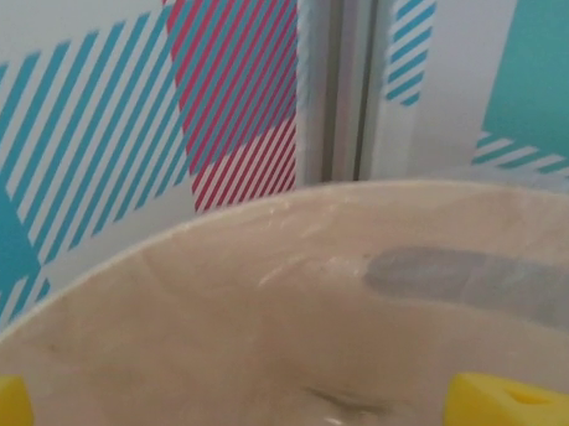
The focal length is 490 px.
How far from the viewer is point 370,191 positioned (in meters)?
0.162

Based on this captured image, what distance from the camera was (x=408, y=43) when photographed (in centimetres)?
27.9

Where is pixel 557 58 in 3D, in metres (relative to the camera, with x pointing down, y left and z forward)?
(-0.071, -0.124, 0.236)

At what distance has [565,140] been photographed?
25.2 cm

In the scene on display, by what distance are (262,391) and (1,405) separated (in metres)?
0.128

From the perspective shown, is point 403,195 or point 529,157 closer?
point 403,195

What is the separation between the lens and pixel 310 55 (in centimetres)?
28.1

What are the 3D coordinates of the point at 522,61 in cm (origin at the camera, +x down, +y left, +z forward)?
(-7.3, -11.4, 24.6)

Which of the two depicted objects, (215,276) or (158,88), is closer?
(215,276)

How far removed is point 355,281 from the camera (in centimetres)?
18.1

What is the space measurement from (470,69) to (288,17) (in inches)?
3.90

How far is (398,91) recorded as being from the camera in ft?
0.977

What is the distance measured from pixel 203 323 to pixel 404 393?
93mm

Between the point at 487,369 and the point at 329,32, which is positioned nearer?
the point at 487,369

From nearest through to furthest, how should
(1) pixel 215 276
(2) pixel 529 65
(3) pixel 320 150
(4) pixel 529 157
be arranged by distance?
(1) pixel 215 276
(2) pixel 529 65
(4) pixel 529 157
(3) pixel 320 150

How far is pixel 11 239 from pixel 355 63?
0.650ft

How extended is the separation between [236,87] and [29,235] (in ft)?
0.408

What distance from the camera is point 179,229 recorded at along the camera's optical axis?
14.5 centimetres

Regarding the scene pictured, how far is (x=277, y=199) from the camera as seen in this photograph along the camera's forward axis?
157 mm

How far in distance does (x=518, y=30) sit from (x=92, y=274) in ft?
0.728

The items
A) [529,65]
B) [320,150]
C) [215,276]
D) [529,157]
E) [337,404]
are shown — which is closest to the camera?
[215,276]

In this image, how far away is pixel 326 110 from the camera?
30.0 cm

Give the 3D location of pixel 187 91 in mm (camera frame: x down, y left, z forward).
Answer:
(-57, 45, 226)
